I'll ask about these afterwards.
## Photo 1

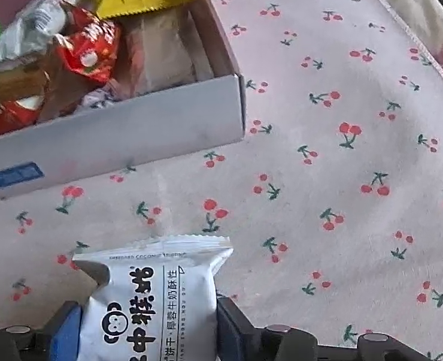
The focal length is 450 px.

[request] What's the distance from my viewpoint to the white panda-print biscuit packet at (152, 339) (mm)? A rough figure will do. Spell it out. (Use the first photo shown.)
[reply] one hundred twenty-two millimetres
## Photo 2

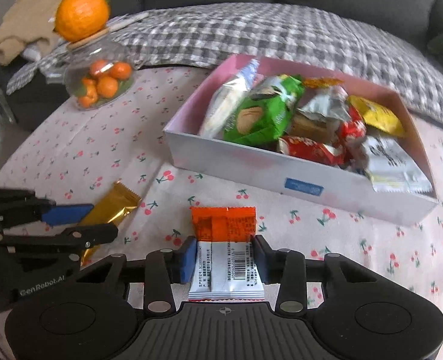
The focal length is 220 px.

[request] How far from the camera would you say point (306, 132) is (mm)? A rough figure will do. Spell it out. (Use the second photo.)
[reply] two hundred twelve millimetres
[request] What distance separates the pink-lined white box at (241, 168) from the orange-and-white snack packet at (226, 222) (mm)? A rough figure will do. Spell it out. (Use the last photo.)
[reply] sixty-one millimetres
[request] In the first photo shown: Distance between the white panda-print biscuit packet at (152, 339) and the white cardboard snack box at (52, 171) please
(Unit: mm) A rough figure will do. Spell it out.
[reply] one hundred thirty-one millimetres
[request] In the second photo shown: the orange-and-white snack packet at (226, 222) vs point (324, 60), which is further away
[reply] point (324, 60)
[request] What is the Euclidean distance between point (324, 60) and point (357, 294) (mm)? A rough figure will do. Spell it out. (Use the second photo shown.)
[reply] three hundred thirty-two millimetres
